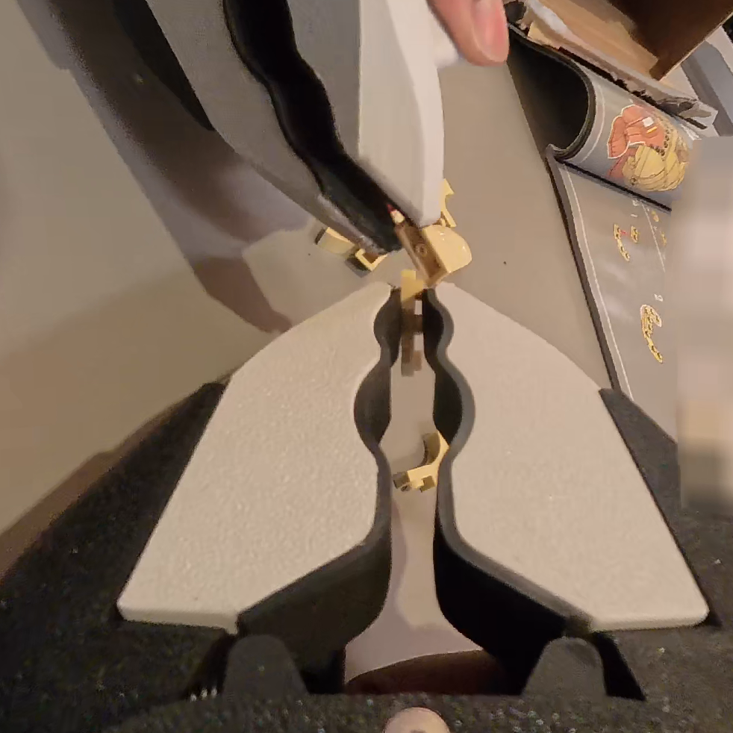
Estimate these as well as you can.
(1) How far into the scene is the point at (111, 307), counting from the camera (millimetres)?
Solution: 165 millimetres
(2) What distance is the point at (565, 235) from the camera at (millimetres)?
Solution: 290 millimetres
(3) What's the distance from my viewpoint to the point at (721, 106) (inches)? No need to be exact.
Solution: 21 inches
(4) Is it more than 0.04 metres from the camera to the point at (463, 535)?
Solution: Yes
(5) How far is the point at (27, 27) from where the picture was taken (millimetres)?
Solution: 192 millimetres
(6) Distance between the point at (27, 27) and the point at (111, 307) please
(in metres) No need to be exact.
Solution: 0.10 metres
